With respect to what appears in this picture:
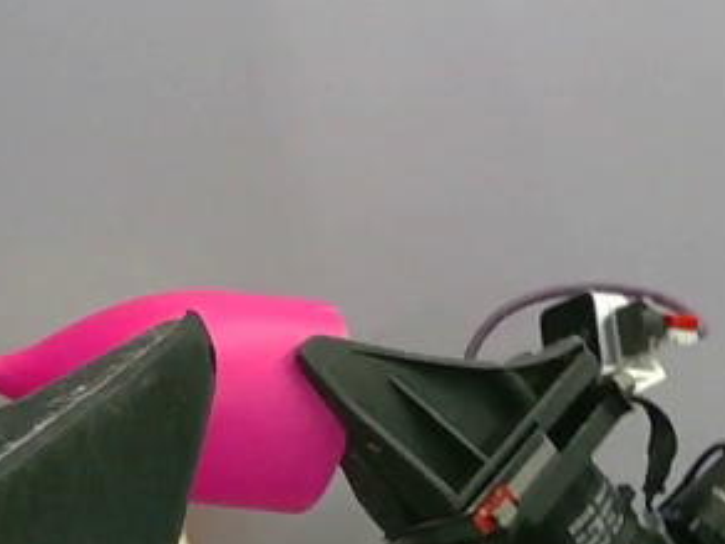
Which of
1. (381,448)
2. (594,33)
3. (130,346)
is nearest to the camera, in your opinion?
(130,346)

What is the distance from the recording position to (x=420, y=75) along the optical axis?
25.88 inches

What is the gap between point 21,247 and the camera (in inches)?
27.98

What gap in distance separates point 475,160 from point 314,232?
0.402 ft

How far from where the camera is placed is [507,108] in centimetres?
65.7

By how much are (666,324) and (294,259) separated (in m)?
0.316

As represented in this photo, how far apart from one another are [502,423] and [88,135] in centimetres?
42.4

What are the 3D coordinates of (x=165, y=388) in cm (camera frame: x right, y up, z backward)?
(-2.6, -1.5, -13.5)

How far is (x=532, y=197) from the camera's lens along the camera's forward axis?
0.668 m

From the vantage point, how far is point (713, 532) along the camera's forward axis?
384 millimetres

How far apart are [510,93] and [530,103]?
15 millimetres

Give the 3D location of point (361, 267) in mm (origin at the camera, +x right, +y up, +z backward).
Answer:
(1, 4, -688)

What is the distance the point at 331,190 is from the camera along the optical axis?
67.9 cm

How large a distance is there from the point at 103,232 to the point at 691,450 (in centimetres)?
44.9

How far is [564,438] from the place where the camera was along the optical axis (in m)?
0.375

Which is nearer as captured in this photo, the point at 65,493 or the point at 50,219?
the point at 65,493

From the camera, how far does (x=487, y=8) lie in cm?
64.4

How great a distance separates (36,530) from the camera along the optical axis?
0.327 ft

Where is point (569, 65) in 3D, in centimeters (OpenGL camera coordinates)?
(14.1, 14.1, -64.7)

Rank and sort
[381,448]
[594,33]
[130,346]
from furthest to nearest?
1. [594,33]
2. [381,448]
3. [130,346]

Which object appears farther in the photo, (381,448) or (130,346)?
(381,448)

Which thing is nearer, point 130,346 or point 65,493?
point 65,493

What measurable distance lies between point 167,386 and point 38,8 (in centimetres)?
60.4
